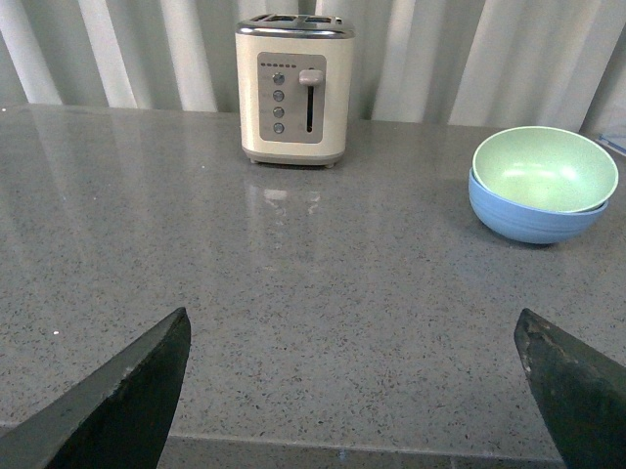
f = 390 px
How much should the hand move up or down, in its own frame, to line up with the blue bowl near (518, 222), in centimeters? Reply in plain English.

The up/down move of the end effector in its own frame that lines it up with the blue bowl near (518, 222) is 10.3 cm down.

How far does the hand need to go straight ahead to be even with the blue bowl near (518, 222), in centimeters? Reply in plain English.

The approach depth from the fingertips to the blue bowl near (518, 222) is about 25.6 cm.

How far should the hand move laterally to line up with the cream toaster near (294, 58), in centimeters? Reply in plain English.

The left/right gap between the gripper fingers and the cream toaster near (294, 58) measures 2.9 cm left.

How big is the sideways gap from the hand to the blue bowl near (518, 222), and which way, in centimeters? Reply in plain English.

I need to move sideways to line up with the blue bowl near (518, 222), and the move is 19.1 cm right.

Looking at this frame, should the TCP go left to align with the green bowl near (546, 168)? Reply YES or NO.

NO

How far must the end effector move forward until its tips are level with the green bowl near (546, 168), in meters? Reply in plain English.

The axial distance from the jaws to the green bowl near (546, 168) is 0.343 m.

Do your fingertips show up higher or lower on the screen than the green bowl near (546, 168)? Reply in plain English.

In the image, the fingertips appear lower than the green bowl near (546, 168).

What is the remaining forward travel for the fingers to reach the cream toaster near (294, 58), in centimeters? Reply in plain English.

Along the tool axis, the cream toaster near (294, 58) sits beyond the tool tip by 43.3 cm.

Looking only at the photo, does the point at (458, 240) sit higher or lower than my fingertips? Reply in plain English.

The point at (458, 240) is higher in the photo.

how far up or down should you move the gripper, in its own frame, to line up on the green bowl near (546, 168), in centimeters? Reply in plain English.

For the arm to point straight at the green bowl near (546, 168), its up/down shift in the tool frame is 7.9 cm down.

